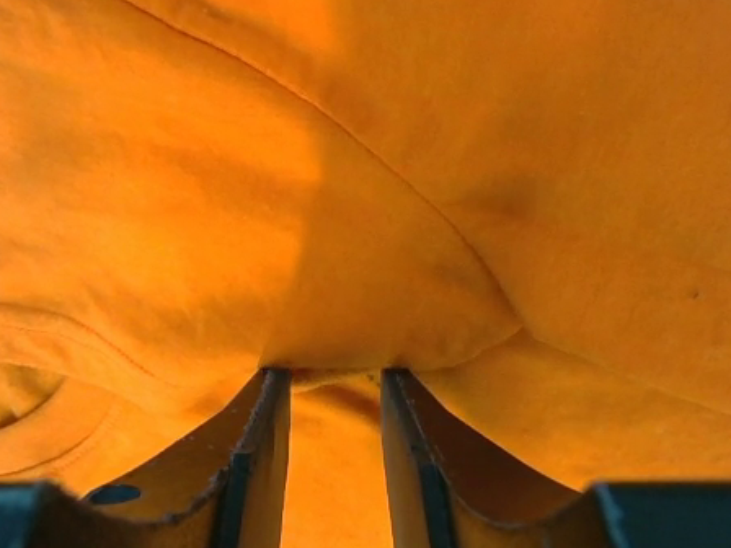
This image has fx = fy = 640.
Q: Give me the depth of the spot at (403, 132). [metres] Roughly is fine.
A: 0.12 metres
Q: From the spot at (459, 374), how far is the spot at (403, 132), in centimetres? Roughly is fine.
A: 6 centimetres
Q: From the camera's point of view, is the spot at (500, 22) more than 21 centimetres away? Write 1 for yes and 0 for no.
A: 0
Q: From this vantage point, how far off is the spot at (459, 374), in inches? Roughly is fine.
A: 6 inches
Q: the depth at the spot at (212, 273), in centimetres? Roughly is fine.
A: 15 centimetres
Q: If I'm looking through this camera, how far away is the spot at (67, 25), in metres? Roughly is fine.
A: 0.12 metres
